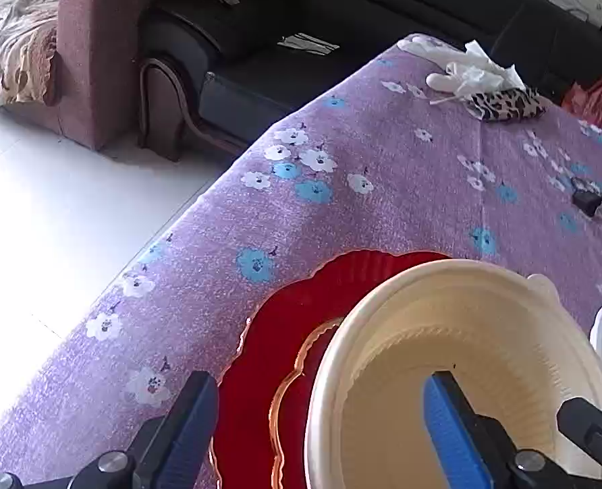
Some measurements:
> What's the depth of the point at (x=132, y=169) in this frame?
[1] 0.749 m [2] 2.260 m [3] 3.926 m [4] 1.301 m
4
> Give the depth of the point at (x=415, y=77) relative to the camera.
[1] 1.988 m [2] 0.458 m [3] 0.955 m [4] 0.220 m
2
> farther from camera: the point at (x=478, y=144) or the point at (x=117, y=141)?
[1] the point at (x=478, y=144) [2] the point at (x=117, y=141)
2
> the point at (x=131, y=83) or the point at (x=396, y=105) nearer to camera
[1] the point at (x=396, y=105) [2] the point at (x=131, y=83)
1
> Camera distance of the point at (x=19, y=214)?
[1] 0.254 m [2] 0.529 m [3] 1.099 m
3
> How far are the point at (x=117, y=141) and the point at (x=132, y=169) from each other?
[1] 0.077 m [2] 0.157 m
2
